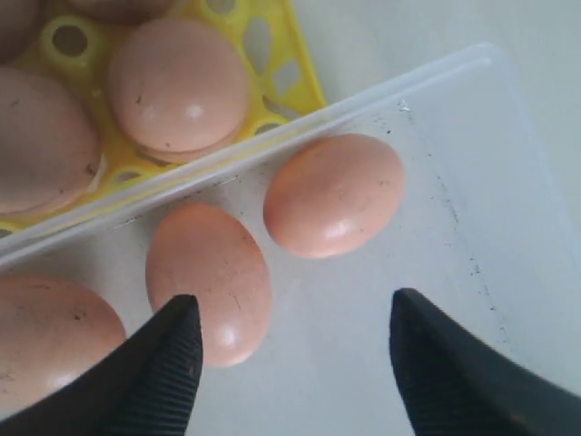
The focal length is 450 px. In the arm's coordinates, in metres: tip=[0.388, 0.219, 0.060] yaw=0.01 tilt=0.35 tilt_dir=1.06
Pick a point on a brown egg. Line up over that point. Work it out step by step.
Brown egg: pixel (204, 256)
Going straight down, the gripper lands at: (271, 289)
Gap right in the image ≈ -0.023 m
Gap up in the image ≈ 0.013 m
Image right, in the arm's axes = (cos(yaw), sin(yaw)) = (cos(0.01), sin(0.01)) = (1.000, 0.010)
Image up, in the arm's axes = (-sin(yaw), cos(yaw)) = (-0.010, 1.000)
Move = gap right × image right + gap up × image up = -0.023 × (1.000, 0.010) + 0.013 × (-0.010, 1.000) = (-0.023, 0.013) m
Target = tip + move = (0.388, 0.219) + (-0.023, 0.013) = (0.365, 0.232) m
Length of the move = √((-0.023)² + 0.013²) = 0.026 m
Lined up to begin with (within 0.02 m)? 0.026 ≥ 0.02, so no
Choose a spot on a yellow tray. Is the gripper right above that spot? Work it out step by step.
Yellow tray: pixel (263, 29)
Going straight down, the gripper lands at: (271, 289)
Gap right in the image ≈ -0.002 m
Gap up in the image ≈ 0.095 m
Image right, in the arm's axes = (cos(yaw), sin(yaw)) = (cos(0.01), sin(0.01)) = (1.000, 0.010)
Image up, in the arm's axes = (-sin(yaw), cos(yaw)) = (-0.010, 1.000)
Move = gap right × image right + gap up × image up = -0.002 × (1.000, 0.010) + 0.095 × (-0.010, 1.000) = (-0.003, 0.095) m
Target = tip + move = (0.388, 0.219) + (-0.003, 0.095) = (0.385, 0.314) m
Length of the move = √((-0.003)² + 0.095²) = 0.095 m
Lined up (within 0.02 m)? 0.095 ≥ 0.02, so no
